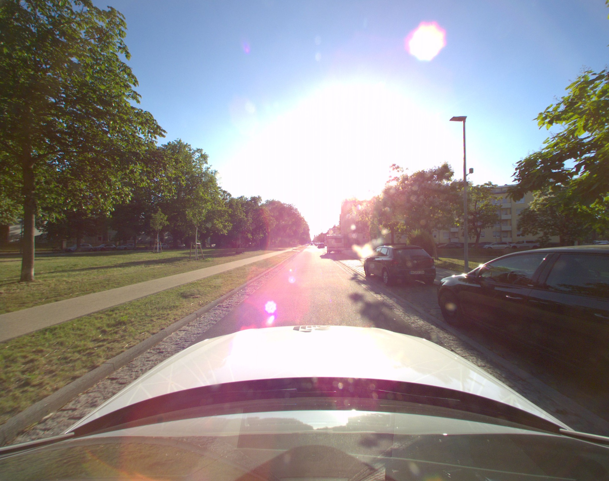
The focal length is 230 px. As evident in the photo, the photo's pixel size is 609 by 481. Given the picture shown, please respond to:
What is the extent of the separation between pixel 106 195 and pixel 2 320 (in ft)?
19.7

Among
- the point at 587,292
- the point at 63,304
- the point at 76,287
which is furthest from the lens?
the point at 76,287

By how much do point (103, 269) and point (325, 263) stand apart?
13353 mm

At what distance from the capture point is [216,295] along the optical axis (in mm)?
6596

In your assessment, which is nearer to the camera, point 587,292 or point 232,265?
point 587,292

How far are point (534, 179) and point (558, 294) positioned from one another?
269 inches

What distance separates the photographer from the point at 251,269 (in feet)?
43.2

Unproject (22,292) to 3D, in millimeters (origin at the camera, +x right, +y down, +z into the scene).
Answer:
(-7492, 1369, 5971)

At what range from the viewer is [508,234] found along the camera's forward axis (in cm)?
5642

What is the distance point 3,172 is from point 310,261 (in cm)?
1662

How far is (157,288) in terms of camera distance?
6.96 m

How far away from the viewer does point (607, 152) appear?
5.05 meters

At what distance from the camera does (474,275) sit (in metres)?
3.53

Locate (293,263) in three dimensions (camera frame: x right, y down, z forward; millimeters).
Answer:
(-1248, 1939, 18690)

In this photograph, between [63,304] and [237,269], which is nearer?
[63,304]

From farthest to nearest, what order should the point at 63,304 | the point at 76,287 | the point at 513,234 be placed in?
the point at 513,234
the point at 76,287
the point at 63,304

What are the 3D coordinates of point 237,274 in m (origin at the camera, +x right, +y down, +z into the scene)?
(-3.46, 1.71, 11.07)

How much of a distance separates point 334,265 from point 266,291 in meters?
9.84

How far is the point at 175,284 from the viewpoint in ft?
25.4

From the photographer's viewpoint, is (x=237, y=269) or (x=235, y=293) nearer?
(x=235, y=293)

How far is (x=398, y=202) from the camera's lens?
13607 mm

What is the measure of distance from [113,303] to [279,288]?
4.31 metres

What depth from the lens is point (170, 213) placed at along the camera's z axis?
4113 centimetres
